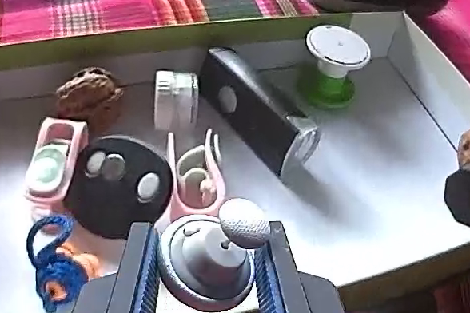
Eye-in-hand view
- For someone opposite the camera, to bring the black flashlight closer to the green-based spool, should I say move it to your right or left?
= left
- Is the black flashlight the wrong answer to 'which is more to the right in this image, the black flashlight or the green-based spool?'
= yes
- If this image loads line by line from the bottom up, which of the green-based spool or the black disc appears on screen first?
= the black disc
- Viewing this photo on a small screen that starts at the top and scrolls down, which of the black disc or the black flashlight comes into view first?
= the black flashlight
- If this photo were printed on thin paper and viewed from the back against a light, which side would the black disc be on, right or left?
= right
